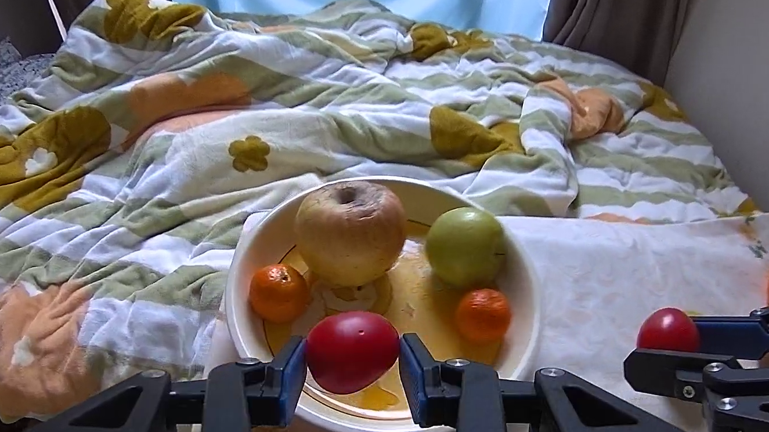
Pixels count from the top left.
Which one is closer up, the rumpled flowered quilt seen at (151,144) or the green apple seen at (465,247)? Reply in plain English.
The green apple is the nearer one.
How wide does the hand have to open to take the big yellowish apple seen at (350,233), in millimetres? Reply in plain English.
About 67 mm, judging by the image.
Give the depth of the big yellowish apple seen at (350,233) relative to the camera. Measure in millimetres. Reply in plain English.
I'd say 249 mm.
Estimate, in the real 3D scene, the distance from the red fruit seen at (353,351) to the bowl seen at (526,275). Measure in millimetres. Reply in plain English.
The distance is about 172 mm.
